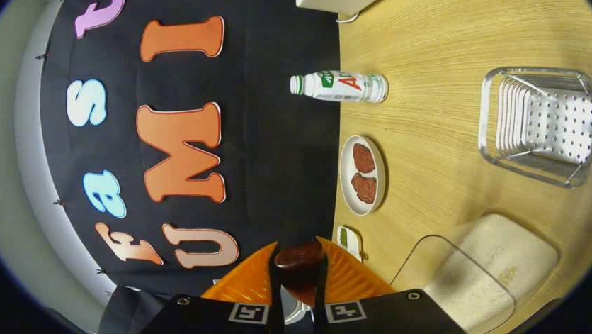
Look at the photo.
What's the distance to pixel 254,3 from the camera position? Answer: 54.1 cm
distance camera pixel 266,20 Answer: 57.2 cm
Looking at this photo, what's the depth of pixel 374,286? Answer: 8.6 cm
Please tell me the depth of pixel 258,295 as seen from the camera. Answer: 8.4 cm
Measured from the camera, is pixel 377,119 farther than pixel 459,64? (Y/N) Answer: Y
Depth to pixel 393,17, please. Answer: 28.1 cm
